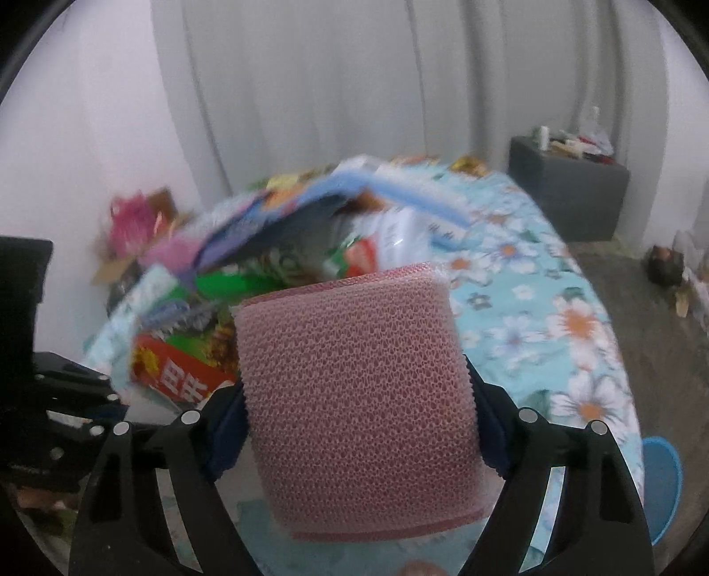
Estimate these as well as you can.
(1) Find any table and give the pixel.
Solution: (553, 283)
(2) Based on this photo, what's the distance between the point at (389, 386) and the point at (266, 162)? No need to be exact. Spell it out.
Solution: One thousand three hundred fifty-three millimetres.
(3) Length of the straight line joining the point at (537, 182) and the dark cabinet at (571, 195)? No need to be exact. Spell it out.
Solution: One hundred eighty-two millimetres.
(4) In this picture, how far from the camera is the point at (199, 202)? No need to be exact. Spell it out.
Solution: One thousand one hundred sixty-two millimetres.
